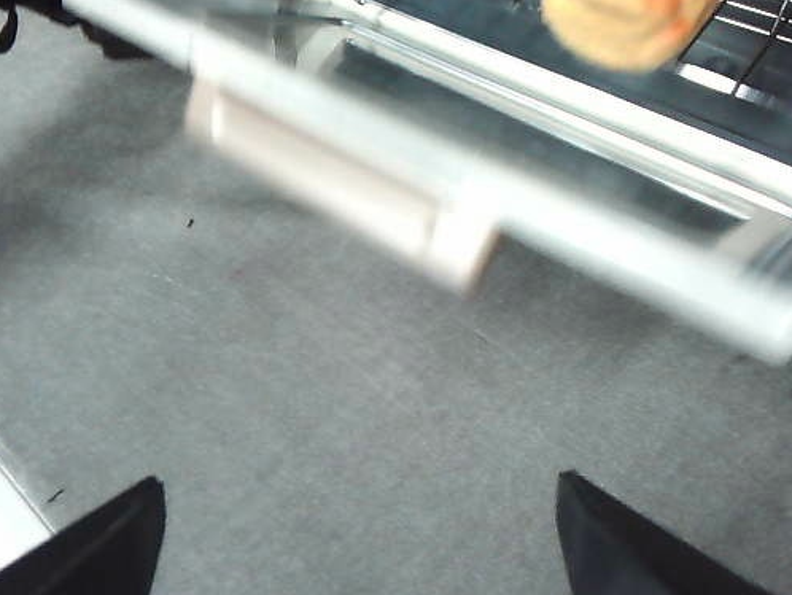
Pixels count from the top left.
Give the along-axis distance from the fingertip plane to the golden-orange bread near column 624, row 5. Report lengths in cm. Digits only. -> 17.1
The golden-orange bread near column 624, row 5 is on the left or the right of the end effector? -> right
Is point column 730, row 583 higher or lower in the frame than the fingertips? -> lower
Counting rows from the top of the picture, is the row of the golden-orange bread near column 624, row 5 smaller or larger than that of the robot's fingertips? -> smaller
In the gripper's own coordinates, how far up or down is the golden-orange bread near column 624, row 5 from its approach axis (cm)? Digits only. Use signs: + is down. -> -8.5
